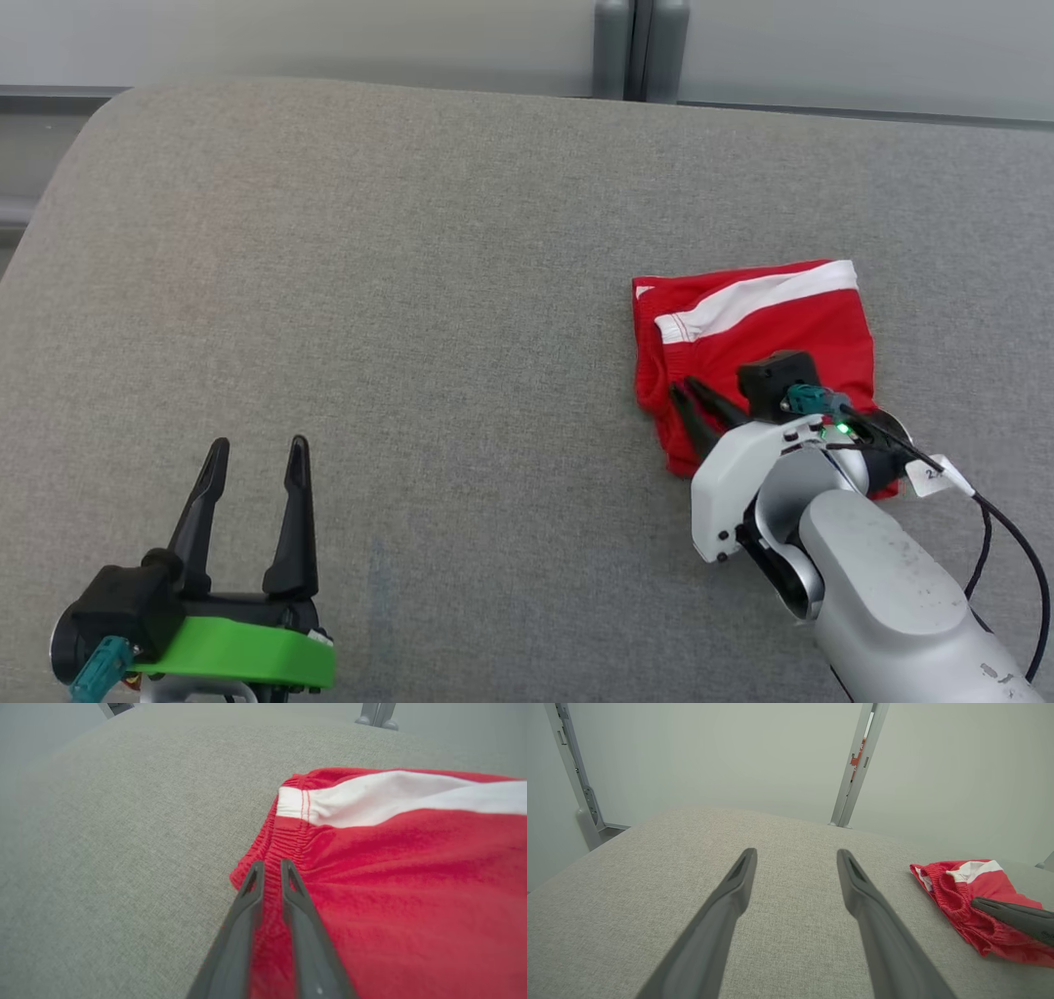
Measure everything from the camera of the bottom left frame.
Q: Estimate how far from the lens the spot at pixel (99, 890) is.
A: ~16.0 cm
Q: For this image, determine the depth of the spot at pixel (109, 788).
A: ~23.0 cm
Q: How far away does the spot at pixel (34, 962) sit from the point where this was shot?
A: ~14.1 cm
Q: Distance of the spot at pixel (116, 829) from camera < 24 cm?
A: yes
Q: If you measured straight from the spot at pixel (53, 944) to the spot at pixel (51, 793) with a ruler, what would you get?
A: ~20.7 cm
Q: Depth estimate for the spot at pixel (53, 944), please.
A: ~14.5 cm
